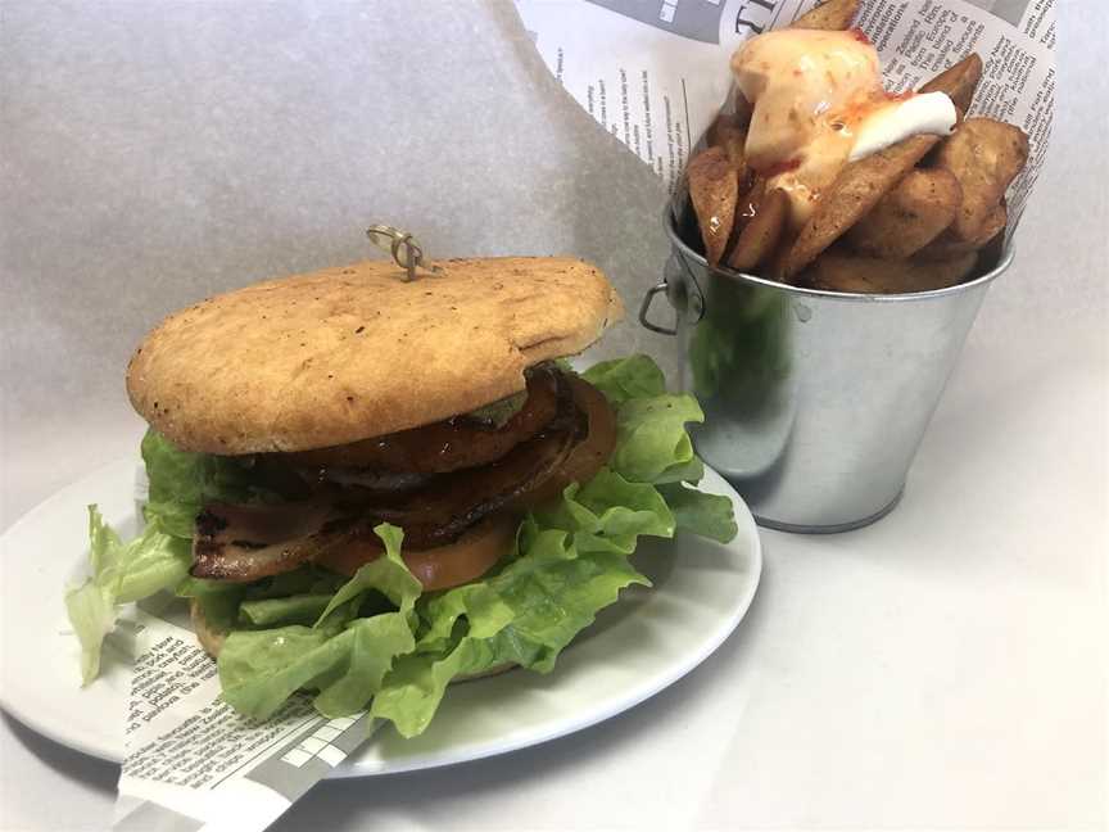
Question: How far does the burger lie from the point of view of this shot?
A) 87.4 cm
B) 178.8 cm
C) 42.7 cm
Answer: C

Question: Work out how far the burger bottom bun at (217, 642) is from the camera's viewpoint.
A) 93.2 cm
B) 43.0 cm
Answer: B

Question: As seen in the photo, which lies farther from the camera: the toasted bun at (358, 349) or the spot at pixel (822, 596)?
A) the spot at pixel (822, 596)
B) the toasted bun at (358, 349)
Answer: A

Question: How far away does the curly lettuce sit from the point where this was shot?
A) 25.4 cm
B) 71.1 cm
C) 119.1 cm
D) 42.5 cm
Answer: D

